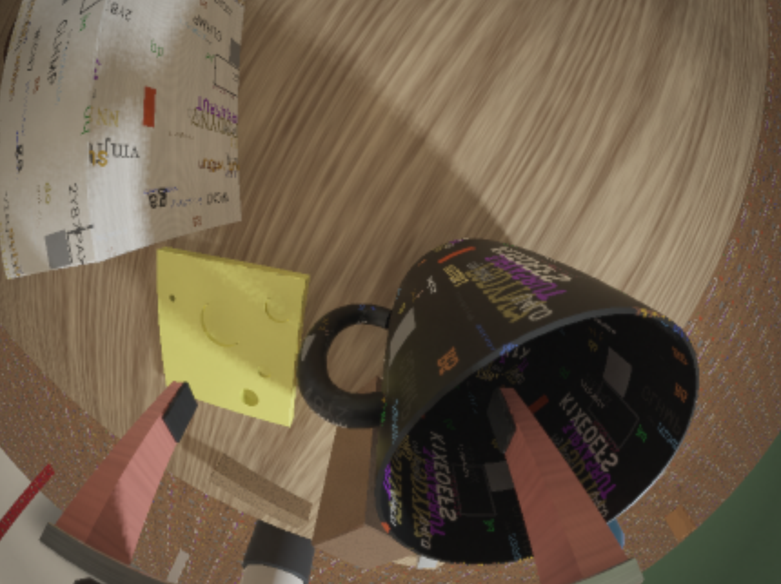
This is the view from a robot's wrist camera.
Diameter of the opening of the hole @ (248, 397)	1.4 cm
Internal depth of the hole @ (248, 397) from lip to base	0.8 cm
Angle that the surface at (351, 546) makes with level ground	0°
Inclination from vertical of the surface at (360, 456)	0°
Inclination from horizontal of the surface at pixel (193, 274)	0°
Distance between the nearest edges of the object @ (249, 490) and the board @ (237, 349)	6.3 cm
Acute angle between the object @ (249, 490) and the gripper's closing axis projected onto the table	37°
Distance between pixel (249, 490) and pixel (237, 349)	13.0 cm
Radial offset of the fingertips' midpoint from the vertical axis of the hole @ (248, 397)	10.4 cm
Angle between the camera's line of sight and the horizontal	73°
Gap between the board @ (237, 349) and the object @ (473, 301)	3.2 cm
